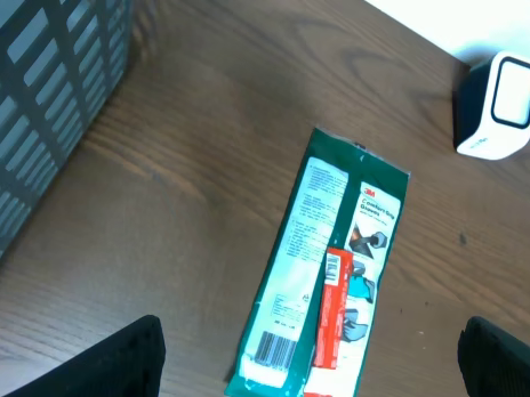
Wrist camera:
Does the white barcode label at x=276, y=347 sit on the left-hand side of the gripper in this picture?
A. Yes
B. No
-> A. Yes
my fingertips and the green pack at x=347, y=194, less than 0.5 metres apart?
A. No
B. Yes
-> B. Yes
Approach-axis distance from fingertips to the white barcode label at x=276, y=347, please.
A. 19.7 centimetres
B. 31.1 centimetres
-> A. 19.7 centimetres
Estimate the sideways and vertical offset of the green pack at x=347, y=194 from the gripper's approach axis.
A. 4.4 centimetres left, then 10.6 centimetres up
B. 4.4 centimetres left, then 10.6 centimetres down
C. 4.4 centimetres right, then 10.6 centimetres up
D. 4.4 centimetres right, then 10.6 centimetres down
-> D. 4.4 centimetres right, then 10.6 centimetres down
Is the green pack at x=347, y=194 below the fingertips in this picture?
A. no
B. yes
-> A. no
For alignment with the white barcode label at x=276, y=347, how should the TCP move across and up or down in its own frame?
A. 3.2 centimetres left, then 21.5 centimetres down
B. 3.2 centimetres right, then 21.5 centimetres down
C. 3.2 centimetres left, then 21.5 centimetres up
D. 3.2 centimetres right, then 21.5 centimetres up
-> A. 3.2 centimetres left, then 21.5 centimetres down
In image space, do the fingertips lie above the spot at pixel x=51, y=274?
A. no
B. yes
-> A. no
